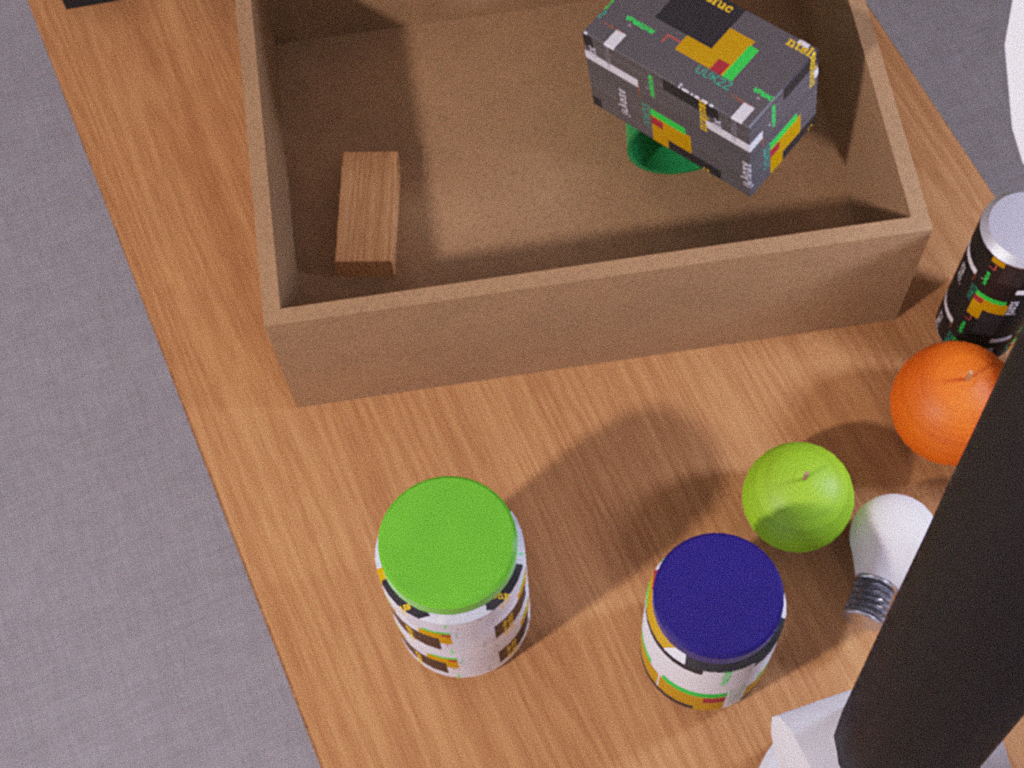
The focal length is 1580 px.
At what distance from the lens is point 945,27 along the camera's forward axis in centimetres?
207.6

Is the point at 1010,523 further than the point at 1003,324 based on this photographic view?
No

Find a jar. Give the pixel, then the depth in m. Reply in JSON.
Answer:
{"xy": [455, 575], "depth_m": 0.837}

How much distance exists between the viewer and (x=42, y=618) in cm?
178.9

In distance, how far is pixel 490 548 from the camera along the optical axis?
0.843 metres

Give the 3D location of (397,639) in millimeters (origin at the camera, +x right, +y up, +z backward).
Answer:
(-70, -157, -971)

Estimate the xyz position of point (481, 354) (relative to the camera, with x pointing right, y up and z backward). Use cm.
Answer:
(-1.9, 1.9, -100.5)

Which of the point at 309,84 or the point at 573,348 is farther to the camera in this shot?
the point at 309,84

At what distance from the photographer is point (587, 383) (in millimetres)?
1037

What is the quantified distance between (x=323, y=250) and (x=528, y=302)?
197 mm

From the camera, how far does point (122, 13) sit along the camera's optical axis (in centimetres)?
117.5

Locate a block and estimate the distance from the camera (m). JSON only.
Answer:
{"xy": [368, 214], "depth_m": 1.066}

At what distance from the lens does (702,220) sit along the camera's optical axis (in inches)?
42.56

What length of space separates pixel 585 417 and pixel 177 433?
960 mm

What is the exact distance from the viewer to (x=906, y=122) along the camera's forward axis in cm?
111.1

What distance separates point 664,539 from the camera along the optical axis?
991 mm

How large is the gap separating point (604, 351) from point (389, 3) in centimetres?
30.9

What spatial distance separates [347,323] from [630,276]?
0.559 feet

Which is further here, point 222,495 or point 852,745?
point 222,495
